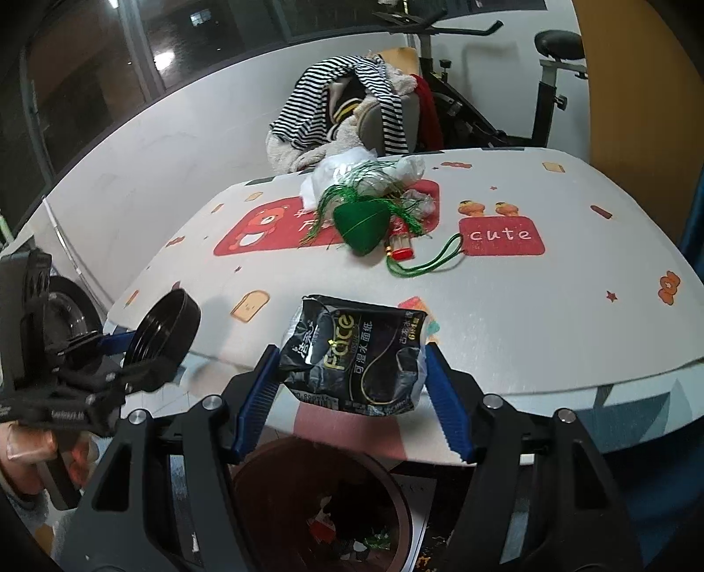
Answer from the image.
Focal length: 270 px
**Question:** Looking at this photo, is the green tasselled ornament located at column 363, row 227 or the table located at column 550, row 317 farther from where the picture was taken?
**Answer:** The green tasselled ornament is more distant.

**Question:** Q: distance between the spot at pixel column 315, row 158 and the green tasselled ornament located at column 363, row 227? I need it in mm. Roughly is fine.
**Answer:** Looks like 721 millimeters.

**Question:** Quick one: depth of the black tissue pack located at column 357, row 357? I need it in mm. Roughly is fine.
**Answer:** About 107 millimeters from the camera.

